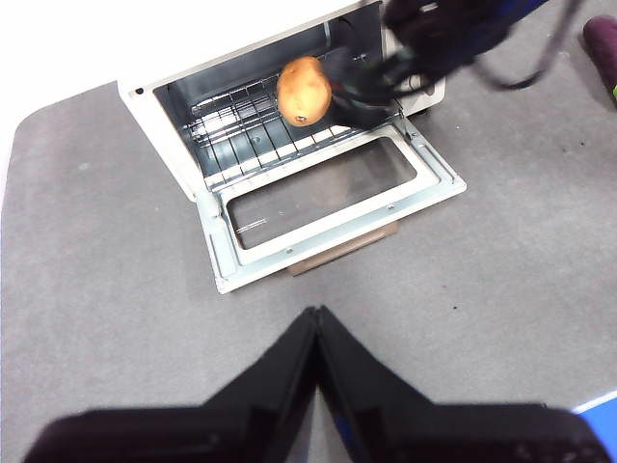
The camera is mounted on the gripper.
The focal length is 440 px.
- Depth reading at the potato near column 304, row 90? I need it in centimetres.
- I'd estimate 48.0 centimeters.
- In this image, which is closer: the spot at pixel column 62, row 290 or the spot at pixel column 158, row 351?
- The spot at pixel column 158, row 351 sits closer.
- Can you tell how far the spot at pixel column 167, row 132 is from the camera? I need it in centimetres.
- Somewhere near 47.7 centimeters.
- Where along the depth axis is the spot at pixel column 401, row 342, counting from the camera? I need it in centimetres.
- It's 44.0 centimeters away.
